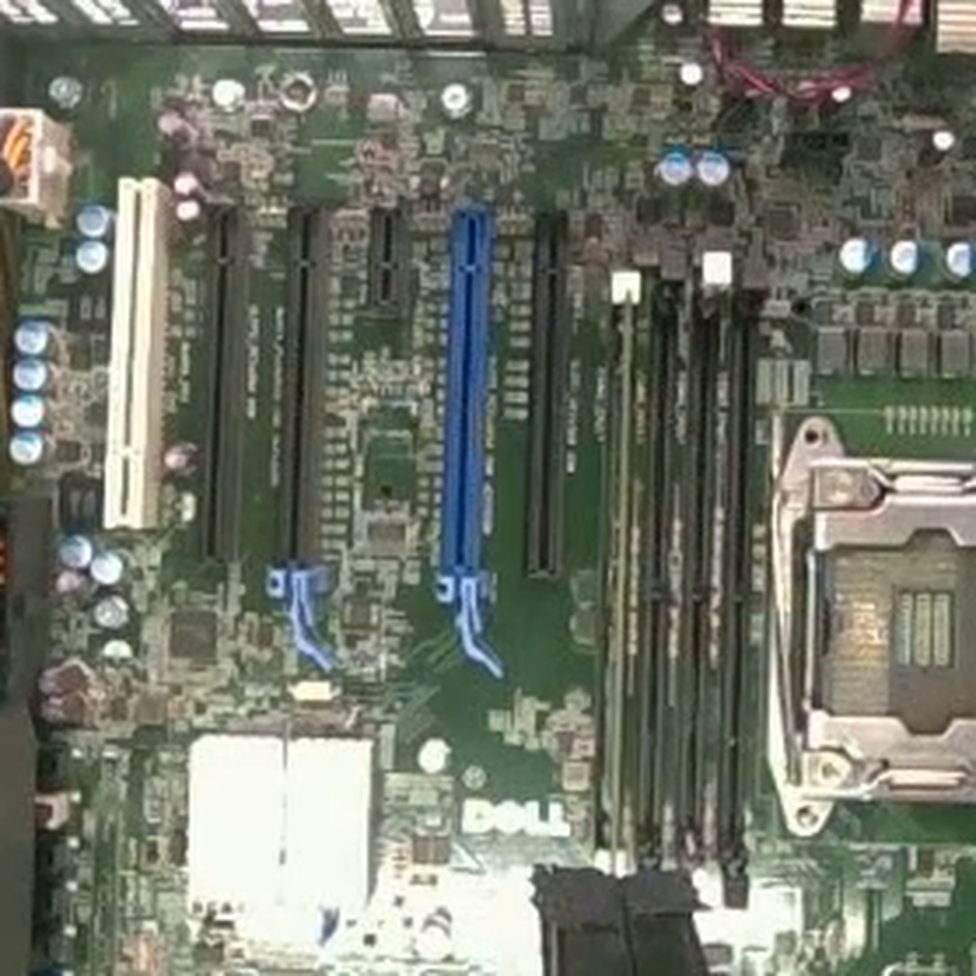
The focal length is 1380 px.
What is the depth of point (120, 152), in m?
0.351
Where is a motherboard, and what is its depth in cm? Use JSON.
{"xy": [578, 460], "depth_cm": 34.5}
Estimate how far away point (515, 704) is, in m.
0.343
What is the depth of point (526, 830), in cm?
34.2
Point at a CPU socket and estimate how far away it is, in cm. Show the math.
Location: (928, 676)
Endpoints: (929, 797), (934, 462)
Span in pixels = √((934 - 929)² + (797 - 462)²) = 335 px
True span ≈ 8.2 cm
Depth = focal length · true span / span in pixels = 1380 · 8.2 / 335 = 33.8 cm
